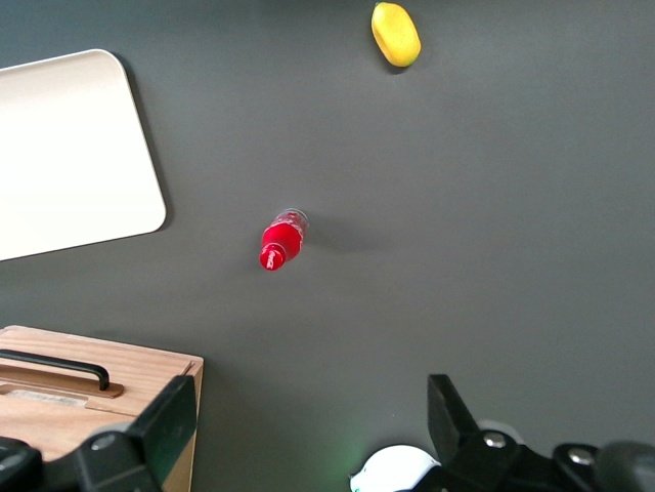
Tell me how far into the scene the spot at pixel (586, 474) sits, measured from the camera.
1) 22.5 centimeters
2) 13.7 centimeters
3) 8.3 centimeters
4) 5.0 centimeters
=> 3
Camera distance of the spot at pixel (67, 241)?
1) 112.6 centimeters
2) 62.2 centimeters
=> 2
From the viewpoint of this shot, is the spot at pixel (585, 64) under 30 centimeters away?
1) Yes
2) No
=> 2
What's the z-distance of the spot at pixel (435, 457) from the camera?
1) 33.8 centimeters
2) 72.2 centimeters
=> 2
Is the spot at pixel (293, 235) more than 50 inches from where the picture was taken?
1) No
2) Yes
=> 1
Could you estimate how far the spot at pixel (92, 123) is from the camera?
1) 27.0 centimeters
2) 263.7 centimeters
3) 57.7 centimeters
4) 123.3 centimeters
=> 3
